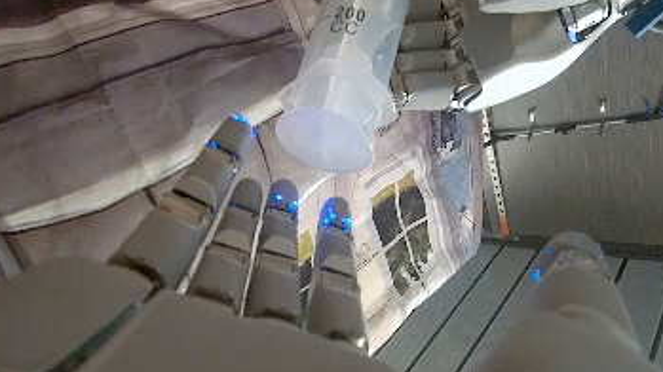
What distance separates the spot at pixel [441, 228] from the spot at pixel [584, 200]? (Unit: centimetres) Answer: 144.5
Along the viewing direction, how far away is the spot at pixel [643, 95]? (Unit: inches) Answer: 71.6
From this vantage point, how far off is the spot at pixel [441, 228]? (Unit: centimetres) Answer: 109.7
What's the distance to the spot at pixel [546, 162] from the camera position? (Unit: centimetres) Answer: 222.6
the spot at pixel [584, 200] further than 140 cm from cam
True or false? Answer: True.
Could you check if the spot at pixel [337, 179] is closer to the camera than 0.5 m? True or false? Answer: False.
